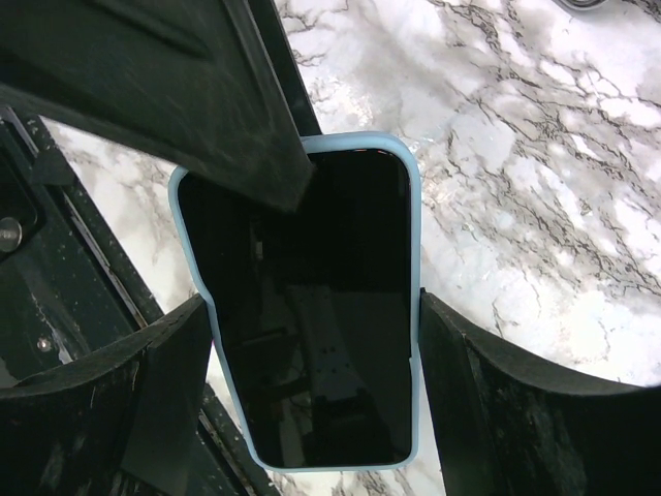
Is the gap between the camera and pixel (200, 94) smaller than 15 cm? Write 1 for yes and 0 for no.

1

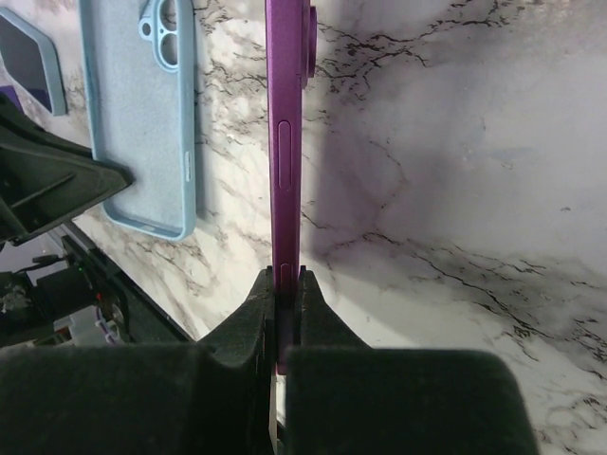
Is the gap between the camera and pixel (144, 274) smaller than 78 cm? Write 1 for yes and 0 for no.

1

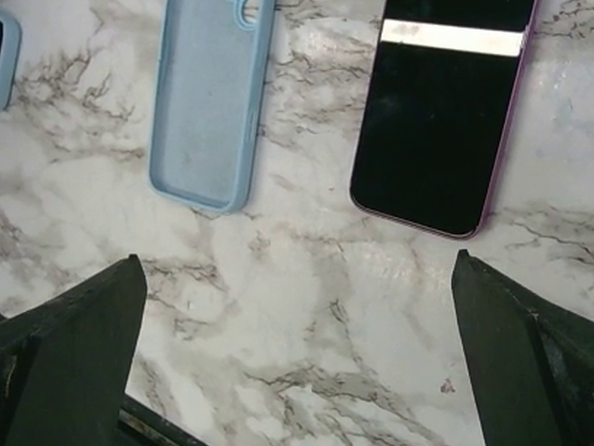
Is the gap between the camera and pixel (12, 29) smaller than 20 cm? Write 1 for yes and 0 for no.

0

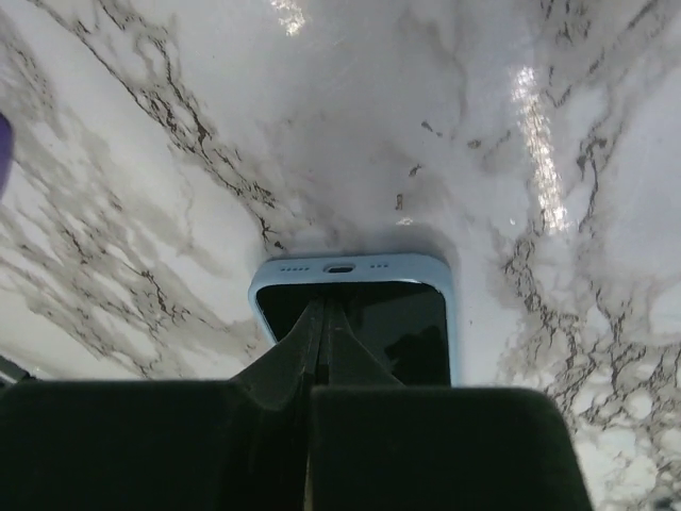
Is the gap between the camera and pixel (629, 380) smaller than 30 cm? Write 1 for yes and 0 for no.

1

